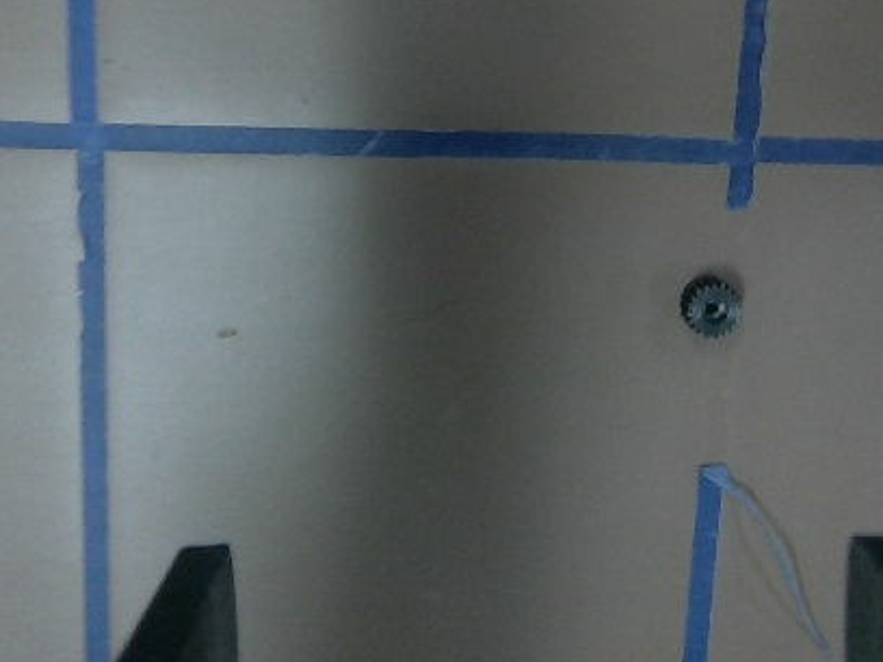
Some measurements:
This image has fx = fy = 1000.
Figure out whether the black gear at (713, 306) lies left or right of the hand.

right

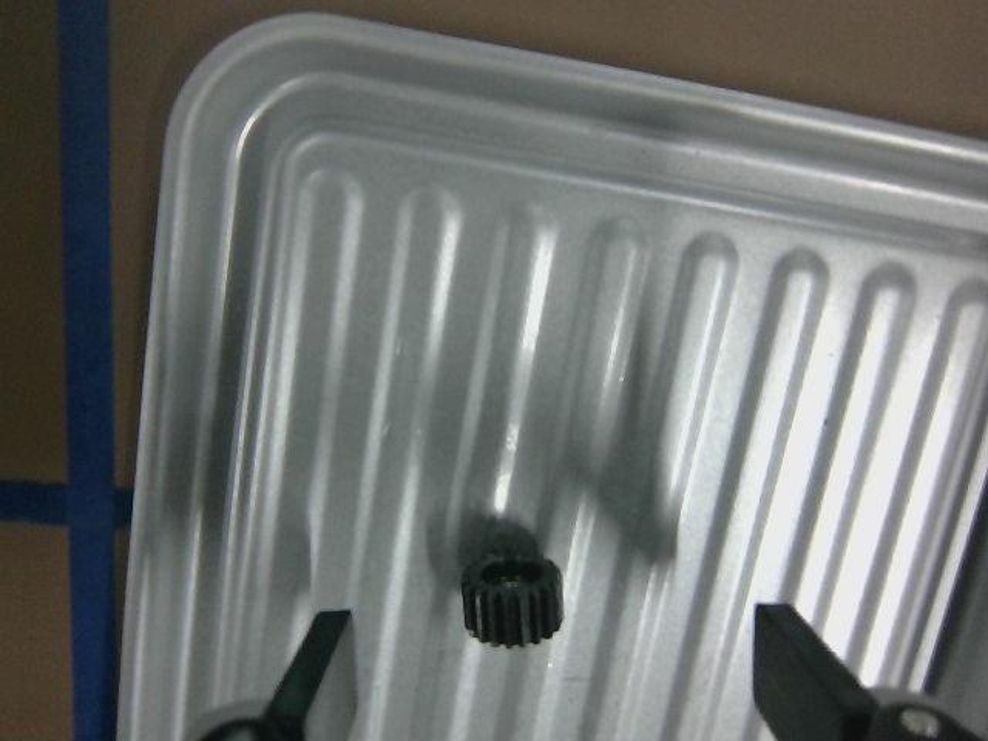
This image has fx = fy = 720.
Figure out whether the metal tray at (656, 323) lies left or right of the hand.

right

